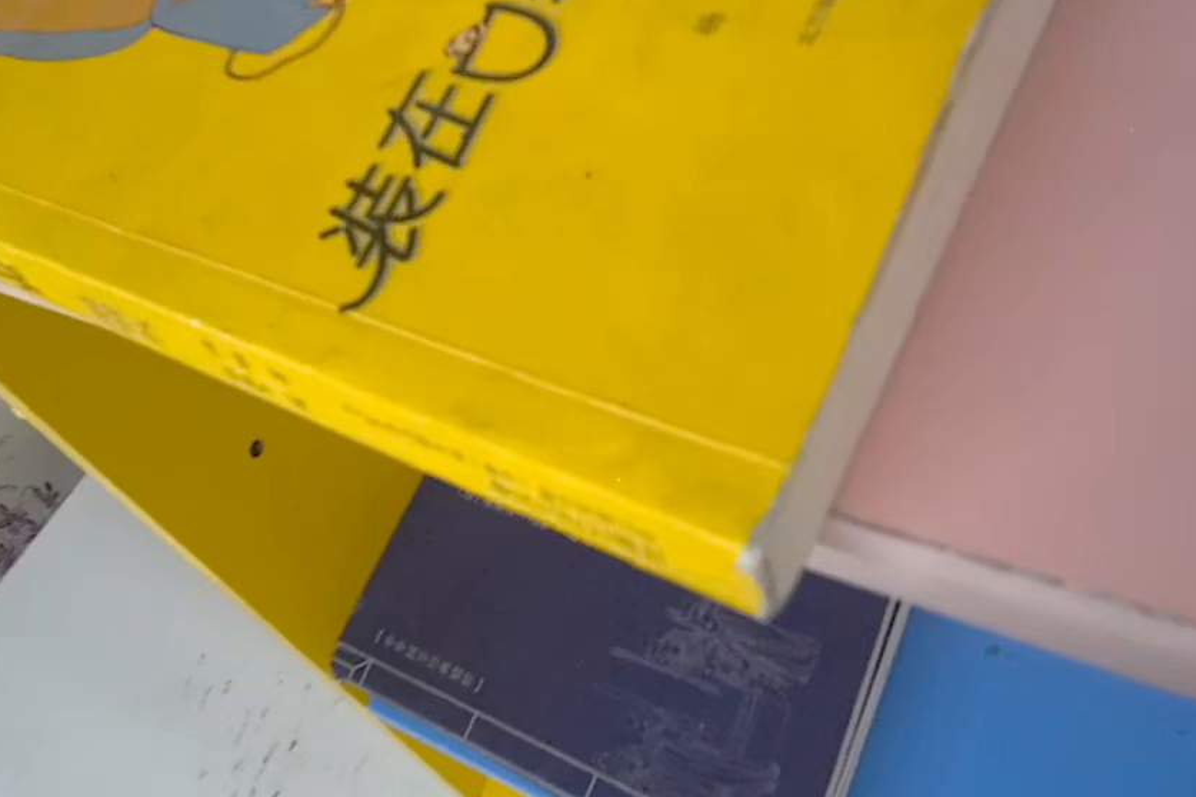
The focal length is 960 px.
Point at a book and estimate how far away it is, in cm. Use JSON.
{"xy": [663, 714], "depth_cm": 31.8}
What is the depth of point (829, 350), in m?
0.085
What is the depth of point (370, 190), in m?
0.116
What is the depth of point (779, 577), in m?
0.086
